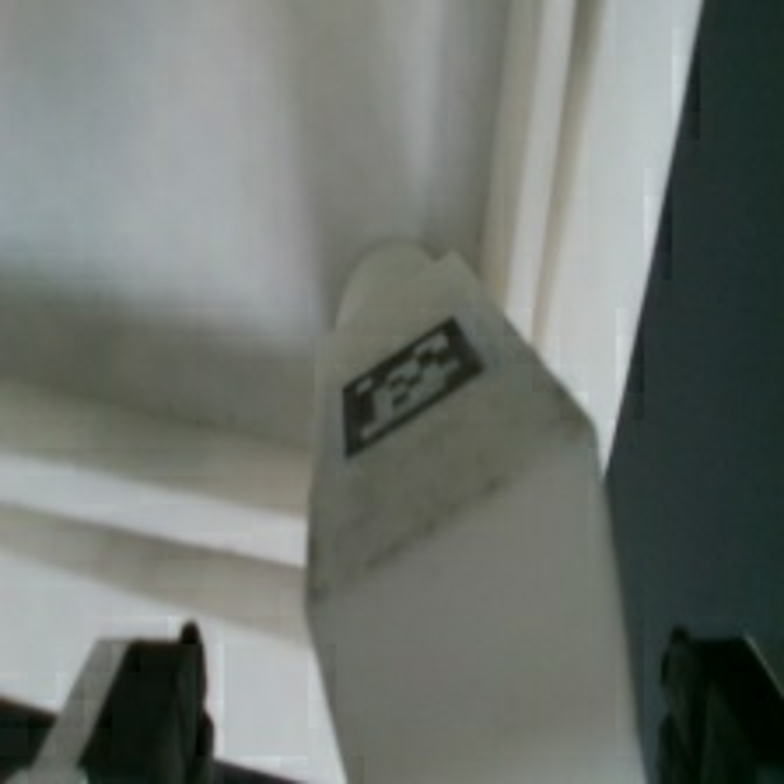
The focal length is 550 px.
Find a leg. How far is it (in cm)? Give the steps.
Pixel: (449, 526)
Edges: (308, 542), (603, 502)
Size in the image = √((603 - 308)² + (542 - 502)²) = 298 px
Real size ≈ 3.1 cm
Depth = focal length × real size / size in the image = 550 × 3.1 / 298 = 5.7 cm
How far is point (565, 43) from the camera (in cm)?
11.5
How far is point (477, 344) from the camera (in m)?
0.081
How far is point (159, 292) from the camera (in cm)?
13.1
